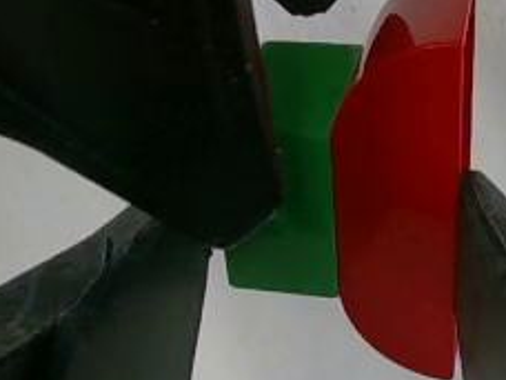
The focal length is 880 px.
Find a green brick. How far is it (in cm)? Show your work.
Pixel: (291, 256)
Edge pixels: (280, 289), (305, 42)
Apparent size = √((305 - 280)² + (289 - 42)²) = 248 px
Physical size ≈ 4.2 cm
Distance = focal length · physical size / apparent size = 880 · 4.2 / 248 = 14.9 cm
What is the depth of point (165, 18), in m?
0.090
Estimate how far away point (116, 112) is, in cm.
9.8
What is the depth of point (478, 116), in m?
0.336
